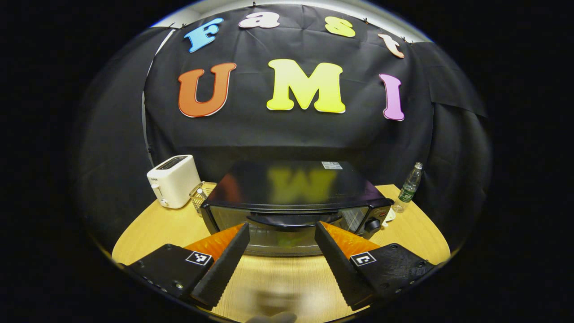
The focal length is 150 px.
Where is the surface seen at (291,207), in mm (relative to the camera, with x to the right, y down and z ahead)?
(9, 67, 187)

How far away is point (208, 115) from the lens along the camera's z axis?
0.507 m

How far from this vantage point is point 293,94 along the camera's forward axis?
51.4 cm

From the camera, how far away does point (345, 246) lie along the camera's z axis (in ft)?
0.285

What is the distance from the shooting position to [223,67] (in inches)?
17.77

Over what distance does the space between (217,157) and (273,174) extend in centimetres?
38.5

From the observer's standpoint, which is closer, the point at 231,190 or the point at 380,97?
the point at 231,190

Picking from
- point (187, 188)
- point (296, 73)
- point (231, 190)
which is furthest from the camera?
point (296, 73)

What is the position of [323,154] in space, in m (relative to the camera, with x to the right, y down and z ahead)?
(0.158, -0.048, 0.573)

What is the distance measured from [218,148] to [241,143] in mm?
107

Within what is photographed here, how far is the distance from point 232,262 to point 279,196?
14.0 cm

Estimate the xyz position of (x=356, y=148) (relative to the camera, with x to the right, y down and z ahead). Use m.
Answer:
(0.315, -0.083, 0.572)

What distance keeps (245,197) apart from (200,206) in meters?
0.077

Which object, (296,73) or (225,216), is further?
(296,73)

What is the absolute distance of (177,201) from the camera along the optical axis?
360mm

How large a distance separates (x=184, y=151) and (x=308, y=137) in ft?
1.860

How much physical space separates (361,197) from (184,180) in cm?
52.1

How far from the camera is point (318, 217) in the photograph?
18.0cm

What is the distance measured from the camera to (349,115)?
53.2 centimetres

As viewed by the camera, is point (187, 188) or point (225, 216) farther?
point (187, 188)

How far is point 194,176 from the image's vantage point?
48.5cm

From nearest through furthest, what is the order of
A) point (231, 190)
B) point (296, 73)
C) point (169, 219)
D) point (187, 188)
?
point (231, 190), point (169, 219), point (187, 188), point (296, 73)

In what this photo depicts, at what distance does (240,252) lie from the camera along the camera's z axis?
10.0 cm
